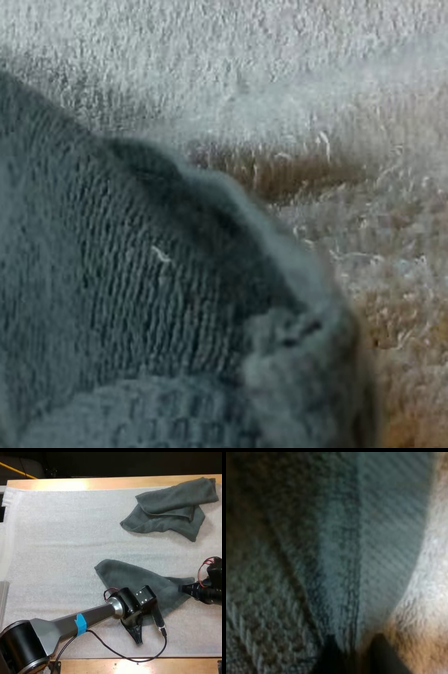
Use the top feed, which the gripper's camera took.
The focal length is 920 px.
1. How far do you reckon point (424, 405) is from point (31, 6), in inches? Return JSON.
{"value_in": 7.6}
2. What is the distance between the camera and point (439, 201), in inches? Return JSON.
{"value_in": 10.7}
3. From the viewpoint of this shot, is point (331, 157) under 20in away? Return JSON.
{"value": true}
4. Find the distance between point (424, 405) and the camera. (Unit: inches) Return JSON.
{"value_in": 10.4}
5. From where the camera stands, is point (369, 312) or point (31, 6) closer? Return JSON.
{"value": "point (369, 312)"}
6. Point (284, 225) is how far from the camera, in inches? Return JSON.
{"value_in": 11.4}
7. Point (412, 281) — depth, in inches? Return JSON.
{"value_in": 10.6}
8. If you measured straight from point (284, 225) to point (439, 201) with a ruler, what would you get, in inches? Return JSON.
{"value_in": 1.9}
